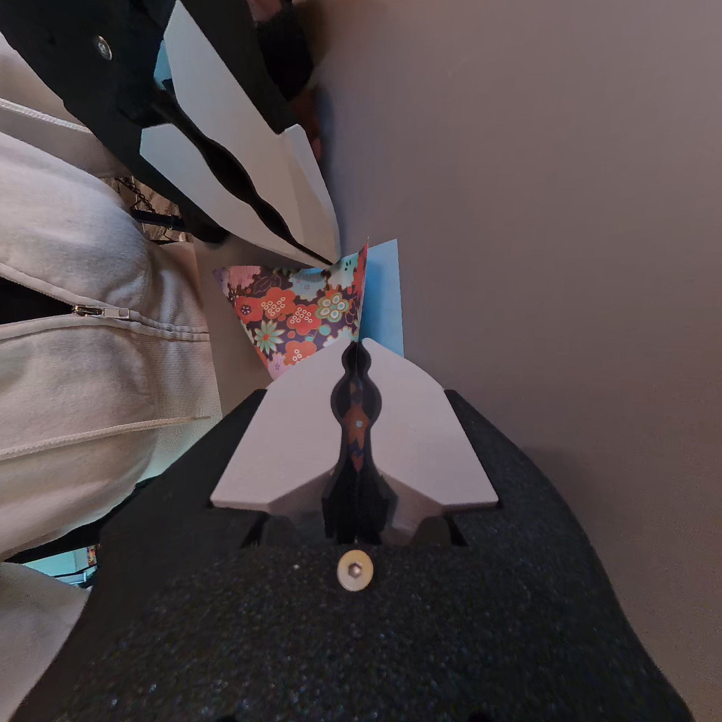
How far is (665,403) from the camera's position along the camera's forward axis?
78 millimetres

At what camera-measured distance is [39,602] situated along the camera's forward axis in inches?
9.17

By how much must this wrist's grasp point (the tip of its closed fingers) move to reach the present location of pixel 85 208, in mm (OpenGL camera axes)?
(-216, 113, -95)

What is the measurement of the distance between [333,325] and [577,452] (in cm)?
10.8

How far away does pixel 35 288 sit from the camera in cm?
21.4

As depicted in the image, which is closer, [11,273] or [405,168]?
[405,168]

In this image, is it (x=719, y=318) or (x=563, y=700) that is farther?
(x=719, y=318)

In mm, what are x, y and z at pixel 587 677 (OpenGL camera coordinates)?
(30, -42, -40)

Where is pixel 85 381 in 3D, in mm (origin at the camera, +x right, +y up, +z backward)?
(-209, -15, -230)

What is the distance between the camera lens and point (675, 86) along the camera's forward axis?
0.071 meters

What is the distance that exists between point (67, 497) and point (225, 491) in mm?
282

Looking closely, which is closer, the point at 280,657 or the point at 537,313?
the point at 280,657

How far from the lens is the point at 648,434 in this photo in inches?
3.20

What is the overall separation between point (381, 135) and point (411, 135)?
1.7cm

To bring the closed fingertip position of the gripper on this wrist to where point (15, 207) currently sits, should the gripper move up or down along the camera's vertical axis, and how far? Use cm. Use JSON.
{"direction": "up", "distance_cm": 10.0}

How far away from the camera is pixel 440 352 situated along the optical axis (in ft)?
0.402

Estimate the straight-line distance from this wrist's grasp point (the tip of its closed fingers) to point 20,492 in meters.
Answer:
0.281

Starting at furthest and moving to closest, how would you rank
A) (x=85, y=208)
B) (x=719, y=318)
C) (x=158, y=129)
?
(x=85, y=208) > (x=158, y=129) > (x=719, y=318)

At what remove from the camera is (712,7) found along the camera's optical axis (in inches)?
2.59

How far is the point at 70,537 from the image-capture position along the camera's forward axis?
0.353m

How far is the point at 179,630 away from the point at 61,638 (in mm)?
308

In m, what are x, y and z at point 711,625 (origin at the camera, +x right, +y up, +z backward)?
(0.089, -0.067, -0.077)

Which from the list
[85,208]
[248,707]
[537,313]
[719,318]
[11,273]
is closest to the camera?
[248,707]

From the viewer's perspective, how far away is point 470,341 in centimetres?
11.3

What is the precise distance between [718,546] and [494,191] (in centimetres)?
11.4

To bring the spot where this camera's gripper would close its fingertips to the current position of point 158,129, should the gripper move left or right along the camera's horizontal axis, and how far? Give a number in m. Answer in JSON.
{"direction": "left", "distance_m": 0.079}

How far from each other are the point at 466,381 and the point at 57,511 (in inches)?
12.99
